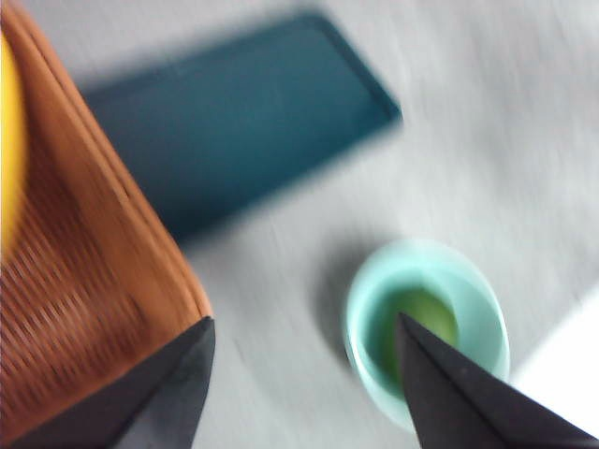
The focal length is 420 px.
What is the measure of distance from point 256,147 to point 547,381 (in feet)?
1.062

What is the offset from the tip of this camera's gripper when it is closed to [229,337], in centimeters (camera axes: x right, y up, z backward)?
(-5.7, -5.2, -18.6)

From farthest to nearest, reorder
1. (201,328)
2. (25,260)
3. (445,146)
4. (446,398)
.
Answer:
1. (445,146)
2. (25,260)
3. (201,328)
4. (446,398)

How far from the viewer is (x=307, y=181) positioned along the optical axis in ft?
1.211

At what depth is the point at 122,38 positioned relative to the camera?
36.5 centimetres

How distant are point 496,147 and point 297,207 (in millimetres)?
232

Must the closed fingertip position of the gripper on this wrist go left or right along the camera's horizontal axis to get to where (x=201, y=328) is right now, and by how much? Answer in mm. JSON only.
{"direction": "left", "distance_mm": 28}

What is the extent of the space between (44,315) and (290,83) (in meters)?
0.276

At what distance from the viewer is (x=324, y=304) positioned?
0.338m

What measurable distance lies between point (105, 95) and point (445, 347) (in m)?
0.335

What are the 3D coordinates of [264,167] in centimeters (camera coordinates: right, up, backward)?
(-3.6, 4.9, -36.1)

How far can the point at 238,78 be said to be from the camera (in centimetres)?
38.6

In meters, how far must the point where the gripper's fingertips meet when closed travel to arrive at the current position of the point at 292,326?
0.208

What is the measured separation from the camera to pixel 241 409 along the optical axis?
29.6 centimetres

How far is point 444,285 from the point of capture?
0.340m

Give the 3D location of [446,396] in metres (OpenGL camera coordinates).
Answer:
(0.028, -0.034, -0.086)

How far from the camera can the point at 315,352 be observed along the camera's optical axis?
32.4 centimetres

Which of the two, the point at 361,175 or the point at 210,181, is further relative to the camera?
the point at 361,175

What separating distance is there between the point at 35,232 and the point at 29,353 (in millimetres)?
80

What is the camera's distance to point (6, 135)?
262 millimetres

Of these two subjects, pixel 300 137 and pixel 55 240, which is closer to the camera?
pixel 55 240

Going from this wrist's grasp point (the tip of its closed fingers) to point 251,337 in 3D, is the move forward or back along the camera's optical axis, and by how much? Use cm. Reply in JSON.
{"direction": "forward", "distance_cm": 19.1}

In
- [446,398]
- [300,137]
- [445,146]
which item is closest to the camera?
[446,398]

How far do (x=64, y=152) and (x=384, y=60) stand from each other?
0.313 metres

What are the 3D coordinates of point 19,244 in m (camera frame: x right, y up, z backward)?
(-0.192, -0.013, -0.286)

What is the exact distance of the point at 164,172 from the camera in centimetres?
33.3

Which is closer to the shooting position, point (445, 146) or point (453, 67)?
point (445, 146)
